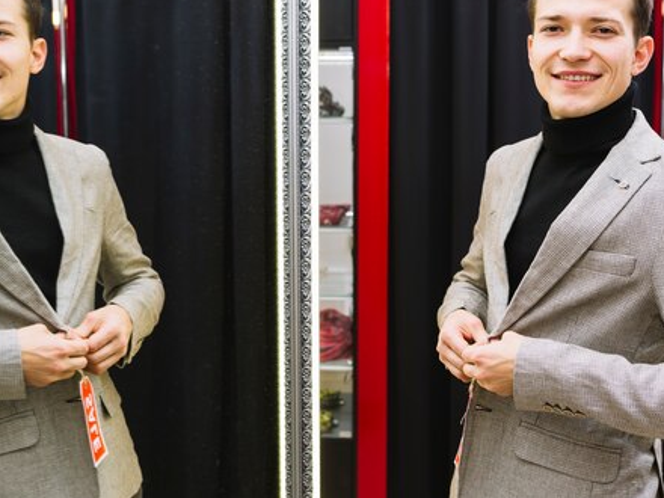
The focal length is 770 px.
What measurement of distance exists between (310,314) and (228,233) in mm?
262

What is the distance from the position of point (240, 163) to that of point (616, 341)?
0.81 m

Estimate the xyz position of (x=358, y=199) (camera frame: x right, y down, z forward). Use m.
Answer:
(0.06, -0.12, 1.82)

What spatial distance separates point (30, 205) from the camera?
108 centimetres

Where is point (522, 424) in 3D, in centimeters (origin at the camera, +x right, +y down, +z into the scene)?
(33, 31, 134)

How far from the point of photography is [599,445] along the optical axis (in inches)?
50.5

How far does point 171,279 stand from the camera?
1.49 m

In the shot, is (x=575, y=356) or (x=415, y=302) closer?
(x=575, y=356)

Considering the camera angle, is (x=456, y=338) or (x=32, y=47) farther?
(x=456, y=338)

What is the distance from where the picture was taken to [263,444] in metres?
1.70

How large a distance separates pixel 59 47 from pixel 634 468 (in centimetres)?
115

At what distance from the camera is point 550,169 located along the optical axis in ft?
4.51

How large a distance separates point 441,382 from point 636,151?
770mm

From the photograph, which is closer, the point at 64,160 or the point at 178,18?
the point at 64,160

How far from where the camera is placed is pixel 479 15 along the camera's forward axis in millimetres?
1668

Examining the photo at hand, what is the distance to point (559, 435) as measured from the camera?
4.28ft

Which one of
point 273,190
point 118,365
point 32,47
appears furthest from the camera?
point 273,190

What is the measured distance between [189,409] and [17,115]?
0.71 metres

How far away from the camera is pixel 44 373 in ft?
3.60

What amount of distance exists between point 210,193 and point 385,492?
873 millimetres

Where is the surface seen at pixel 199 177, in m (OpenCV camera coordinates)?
(-0.26, -0.14, 1.54)

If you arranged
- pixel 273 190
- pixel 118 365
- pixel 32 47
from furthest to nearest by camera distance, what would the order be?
1. pixel 273 190
2. pixel 118 365
3. pixel 32 47

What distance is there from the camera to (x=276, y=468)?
1726 millimetres
